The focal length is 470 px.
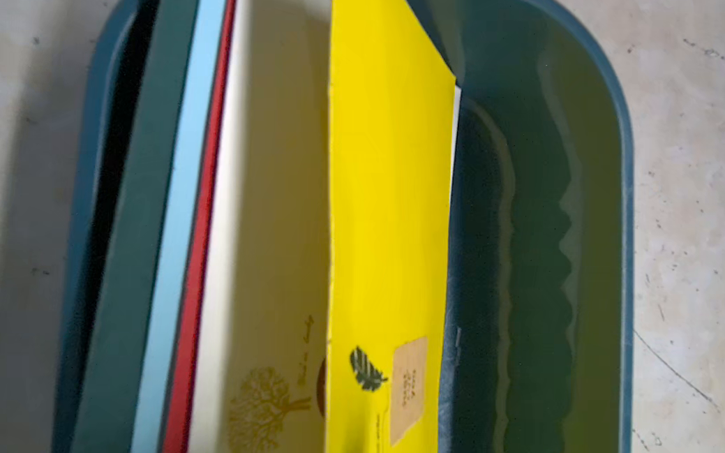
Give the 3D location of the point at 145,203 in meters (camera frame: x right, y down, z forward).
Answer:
(-0.047, -0.004, 0.104)

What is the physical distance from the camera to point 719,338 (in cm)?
22.8

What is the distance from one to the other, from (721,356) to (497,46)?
19.4 centimetres

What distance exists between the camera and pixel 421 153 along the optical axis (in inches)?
4.69

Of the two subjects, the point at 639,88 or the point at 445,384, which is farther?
the point at 639,88

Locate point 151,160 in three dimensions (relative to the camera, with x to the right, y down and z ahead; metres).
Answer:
(-0.045, -0.013, 0.105)

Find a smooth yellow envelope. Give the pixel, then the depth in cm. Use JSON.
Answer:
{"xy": [386, 145], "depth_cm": 9.8}

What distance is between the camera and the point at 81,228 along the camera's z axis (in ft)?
0.386

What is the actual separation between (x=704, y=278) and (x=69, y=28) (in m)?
0.306

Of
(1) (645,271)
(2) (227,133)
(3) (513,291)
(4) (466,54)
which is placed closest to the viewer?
(2) (227,133)

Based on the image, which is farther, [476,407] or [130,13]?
[476,407]

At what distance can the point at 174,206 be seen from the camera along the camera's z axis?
0.345ft

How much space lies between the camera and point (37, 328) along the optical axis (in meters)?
0.179

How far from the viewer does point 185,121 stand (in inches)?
4.20

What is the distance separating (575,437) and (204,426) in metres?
0.123

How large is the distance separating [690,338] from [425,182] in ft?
0.627

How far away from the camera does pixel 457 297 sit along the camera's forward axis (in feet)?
0.657

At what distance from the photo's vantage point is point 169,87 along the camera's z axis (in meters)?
0.106
